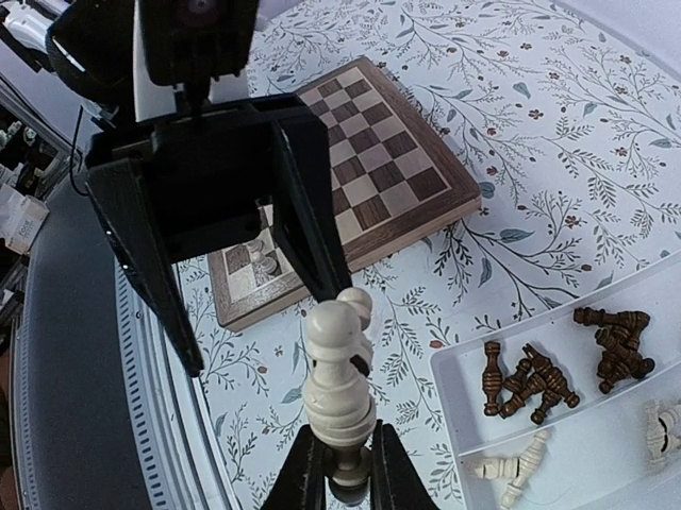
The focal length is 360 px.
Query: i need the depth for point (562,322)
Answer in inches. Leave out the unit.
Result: 10.1
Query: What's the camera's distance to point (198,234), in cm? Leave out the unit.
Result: 16.0
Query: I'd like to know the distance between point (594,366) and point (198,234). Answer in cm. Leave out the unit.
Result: 29.4
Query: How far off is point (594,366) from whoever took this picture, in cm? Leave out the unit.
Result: 23.2
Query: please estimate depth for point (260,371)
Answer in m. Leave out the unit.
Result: 0.338
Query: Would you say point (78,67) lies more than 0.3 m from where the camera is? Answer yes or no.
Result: No
